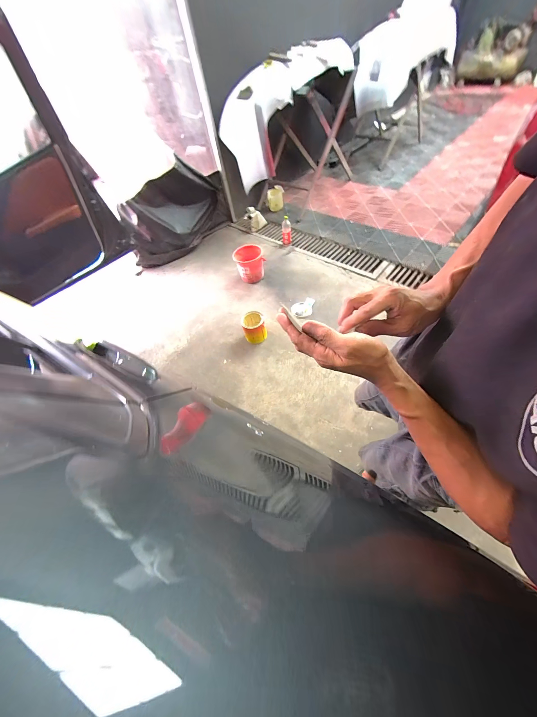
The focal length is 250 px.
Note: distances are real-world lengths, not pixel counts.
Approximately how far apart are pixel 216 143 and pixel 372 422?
2476 mm

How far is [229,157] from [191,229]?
0.694 m

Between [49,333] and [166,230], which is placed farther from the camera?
[166,230]

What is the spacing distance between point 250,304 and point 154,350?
78.5 cm

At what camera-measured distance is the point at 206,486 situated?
16.78 inches

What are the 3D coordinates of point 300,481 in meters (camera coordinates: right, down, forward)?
(0.063, 0.245, 0.489)

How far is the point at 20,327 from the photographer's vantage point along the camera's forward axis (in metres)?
1.781

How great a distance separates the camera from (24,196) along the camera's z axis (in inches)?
55.11

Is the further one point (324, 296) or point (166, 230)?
point (166, 230)

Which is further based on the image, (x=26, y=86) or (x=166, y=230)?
(x=166, y=230)

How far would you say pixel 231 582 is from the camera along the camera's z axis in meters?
0.252

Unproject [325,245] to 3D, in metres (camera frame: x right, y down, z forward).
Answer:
(0.535, -1.057, 2.296)

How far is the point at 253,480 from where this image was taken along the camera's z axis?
0.476 meters

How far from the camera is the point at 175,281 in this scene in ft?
7.485

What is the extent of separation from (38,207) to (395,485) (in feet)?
7.398

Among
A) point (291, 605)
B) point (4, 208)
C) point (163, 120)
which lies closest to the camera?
point (291, 605)

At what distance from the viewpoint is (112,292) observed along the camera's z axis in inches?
87.86

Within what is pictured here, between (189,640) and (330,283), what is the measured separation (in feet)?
6.725

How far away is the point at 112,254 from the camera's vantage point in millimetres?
1837

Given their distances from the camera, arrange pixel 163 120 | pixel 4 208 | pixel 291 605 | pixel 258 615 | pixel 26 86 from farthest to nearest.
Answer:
1. pixel 163 120
2. pixel 4 208
3. pixel 26 86
4. pixel 291 605
5. pixel 258 615

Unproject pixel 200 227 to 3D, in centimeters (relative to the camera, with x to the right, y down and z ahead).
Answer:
(-66.5, -129.4, 242.6)

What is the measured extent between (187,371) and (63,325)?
122.8 cm

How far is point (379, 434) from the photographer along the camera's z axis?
1.270 metres
